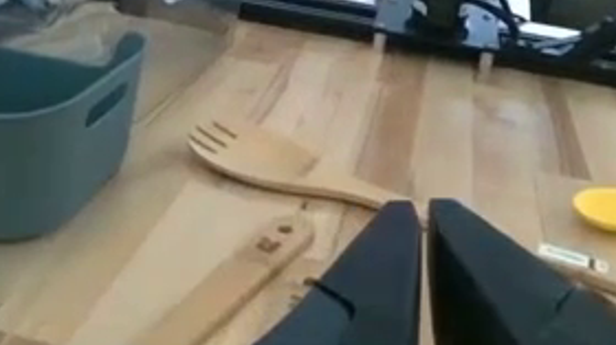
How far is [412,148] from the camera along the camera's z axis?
0.526m

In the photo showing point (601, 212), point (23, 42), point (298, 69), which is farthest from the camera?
point (298, 69)

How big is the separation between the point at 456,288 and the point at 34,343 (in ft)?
0.923

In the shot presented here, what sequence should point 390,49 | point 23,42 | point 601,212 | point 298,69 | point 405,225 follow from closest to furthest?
point 405,225 → point 601,212 → point 23,42 → point 298,69 → point 390,49

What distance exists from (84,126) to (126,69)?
52 mm

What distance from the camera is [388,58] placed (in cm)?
69.2

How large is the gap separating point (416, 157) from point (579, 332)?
455 mm

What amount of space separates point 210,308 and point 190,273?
0.035m

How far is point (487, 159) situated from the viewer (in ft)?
1.720

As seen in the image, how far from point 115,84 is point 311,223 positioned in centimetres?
13.5

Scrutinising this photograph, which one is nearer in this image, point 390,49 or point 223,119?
point 223,119

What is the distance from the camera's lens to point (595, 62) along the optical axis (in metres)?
0.698

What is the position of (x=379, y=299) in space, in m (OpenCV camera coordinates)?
(0.007, 0.013, 0.073)

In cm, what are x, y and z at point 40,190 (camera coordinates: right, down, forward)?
(-13.1, 0.8, 36.5)

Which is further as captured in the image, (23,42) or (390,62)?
(390,62)

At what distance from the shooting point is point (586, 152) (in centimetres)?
55.0

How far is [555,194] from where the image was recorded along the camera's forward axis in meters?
0.487

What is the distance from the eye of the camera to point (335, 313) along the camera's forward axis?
0.230ft

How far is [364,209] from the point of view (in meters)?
0.445

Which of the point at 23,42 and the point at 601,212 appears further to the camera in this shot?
the point at 23,42

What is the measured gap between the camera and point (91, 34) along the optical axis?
48.3cm

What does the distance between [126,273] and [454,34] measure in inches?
17.84

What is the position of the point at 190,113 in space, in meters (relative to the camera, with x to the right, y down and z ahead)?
(-0.087, -0.045, 0.540)
